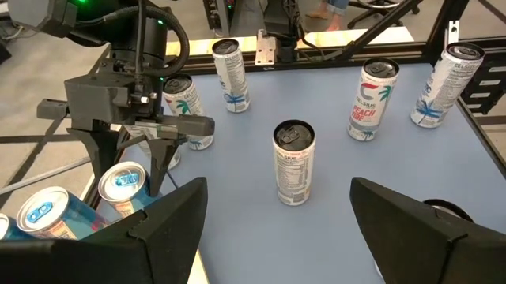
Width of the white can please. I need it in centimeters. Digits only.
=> 5.2
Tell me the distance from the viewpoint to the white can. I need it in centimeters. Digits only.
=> 33.7
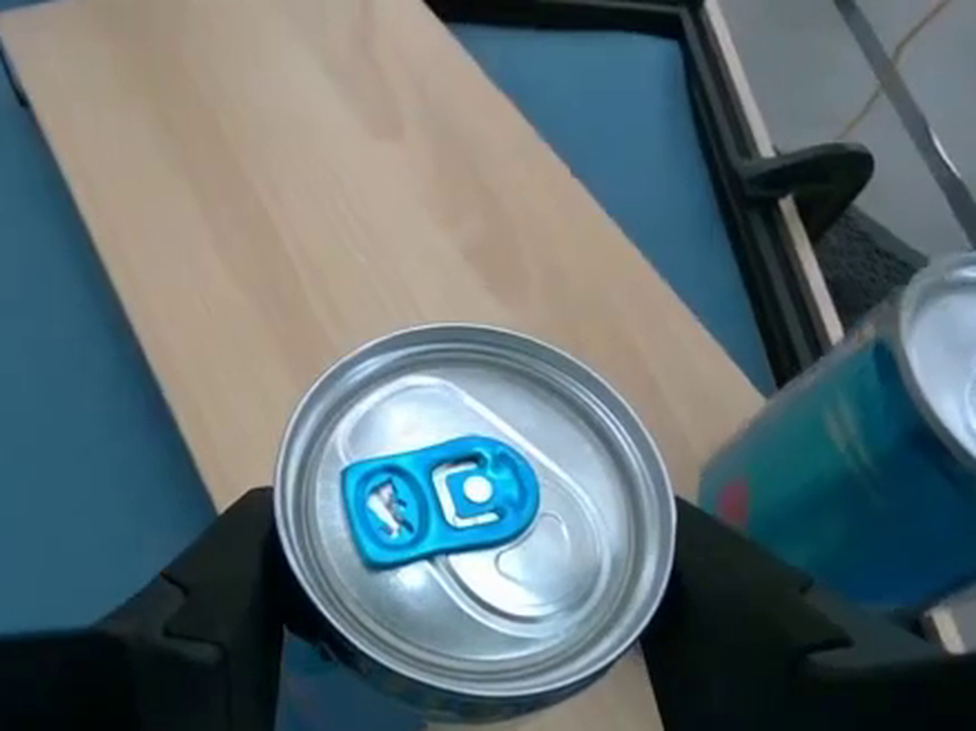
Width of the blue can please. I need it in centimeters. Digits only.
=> 5.2
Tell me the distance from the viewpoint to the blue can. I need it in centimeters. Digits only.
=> 9.4
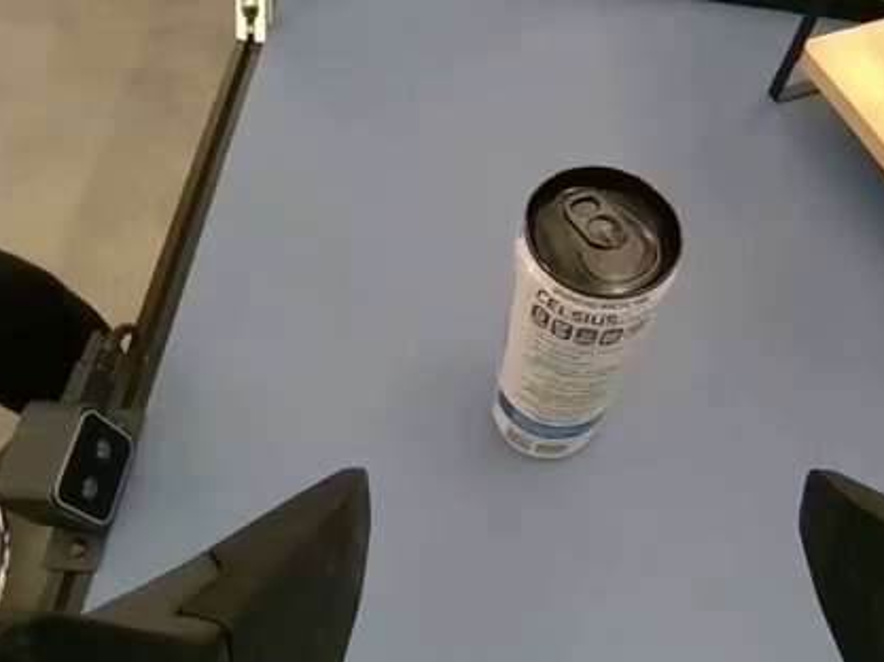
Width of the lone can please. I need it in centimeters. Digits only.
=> 4.8
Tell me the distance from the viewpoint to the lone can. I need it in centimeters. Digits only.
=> 23.0
